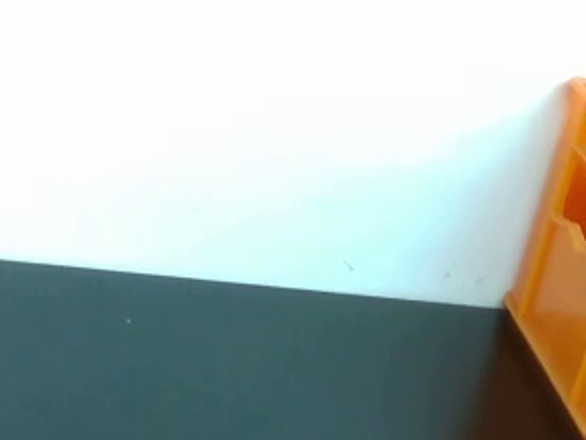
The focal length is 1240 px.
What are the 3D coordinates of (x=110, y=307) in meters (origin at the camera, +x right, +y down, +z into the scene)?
(-0.087, 0.042, 0.597)

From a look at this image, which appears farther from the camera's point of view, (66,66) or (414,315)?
(414,315)

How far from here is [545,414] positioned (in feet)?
1.923

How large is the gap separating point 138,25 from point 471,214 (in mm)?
199

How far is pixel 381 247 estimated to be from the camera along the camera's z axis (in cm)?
65.4

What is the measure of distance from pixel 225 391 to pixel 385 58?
0.183m

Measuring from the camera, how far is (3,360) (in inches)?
21.28

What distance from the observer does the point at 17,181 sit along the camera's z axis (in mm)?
610

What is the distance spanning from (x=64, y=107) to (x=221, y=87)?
0.243 feet

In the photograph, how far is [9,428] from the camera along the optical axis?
19.59 inches

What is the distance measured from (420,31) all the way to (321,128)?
6.7cm

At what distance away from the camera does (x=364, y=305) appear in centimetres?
65.0

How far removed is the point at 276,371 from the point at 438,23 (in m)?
0.186

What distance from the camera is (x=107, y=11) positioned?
0.582 metres

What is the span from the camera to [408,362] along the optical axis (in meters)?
0.605

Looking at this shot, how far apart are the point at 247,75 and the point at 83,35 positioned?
7.8 cm

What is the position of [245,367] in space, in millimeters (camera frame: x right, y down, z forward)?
(-22, 68, 573)

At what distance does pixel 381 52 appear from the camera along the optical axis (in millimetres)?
609

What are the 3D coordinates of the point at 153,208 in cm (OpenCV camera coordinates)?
(-7.0, -0.5, 62.6)

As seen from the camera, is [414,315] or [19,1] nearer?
[19,1]

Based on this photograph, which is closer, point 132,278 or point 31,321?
point 31,321
